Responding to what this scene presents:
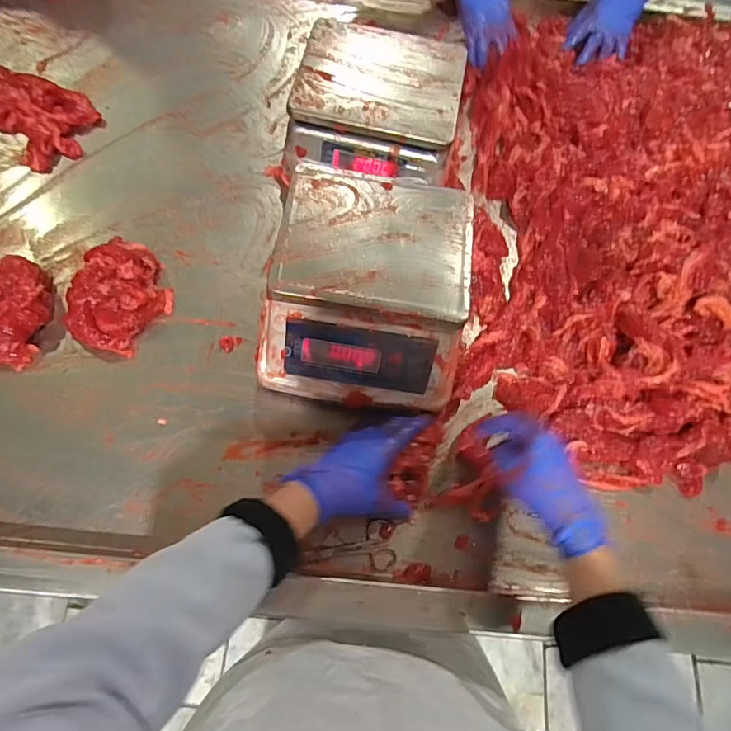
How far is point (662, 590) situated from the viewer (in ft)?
1.783

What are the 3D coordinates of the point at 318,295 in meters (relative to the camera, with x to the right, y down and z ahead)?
(-0.047, -0.071, 0.490)

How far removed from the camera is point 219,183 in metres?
0.714

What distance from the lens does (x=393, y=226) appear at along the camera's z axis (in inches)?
20.65

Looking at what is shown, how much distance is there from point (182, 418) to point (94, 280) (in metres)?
0.200

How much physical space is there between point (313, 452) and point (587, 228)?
48.6cm

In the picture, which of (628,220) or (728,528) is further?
(628,220)

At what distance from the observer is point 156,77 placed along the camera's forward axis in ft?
2.560

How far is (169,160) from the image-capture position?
2.350ft

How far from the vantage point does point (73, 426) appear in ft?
1.821

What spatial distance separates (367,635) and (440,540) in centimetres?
12.7

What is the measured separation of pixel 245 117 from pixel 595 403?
66.7 cm

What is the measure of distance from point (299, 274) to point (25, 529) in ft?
1.297

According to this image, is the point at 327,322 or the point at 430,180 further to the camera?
the point at 430,180

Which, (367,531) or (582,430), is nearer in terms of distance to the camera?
(367,531)

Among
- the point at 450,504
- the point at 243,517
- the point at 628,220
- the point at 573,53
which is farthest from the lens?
the point at 573,53

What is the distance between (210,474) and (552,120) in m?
0.729

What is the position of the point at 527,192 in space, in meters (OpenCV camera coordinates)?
(0.240, -0.256, 0.713)

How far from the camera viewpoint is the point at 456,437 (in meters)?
0.586

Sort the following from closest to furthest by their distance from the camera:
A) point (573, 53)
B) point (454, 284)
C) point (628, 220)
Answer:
1. point (454, 284)
2. point (628, 220)
3. point (573, 53)

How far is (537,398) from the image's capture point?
1.996 ft

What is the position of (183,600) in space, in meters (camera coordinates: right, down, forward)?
(-0.126, 0.163, 0.335)

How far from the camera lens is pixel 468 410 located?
608mm
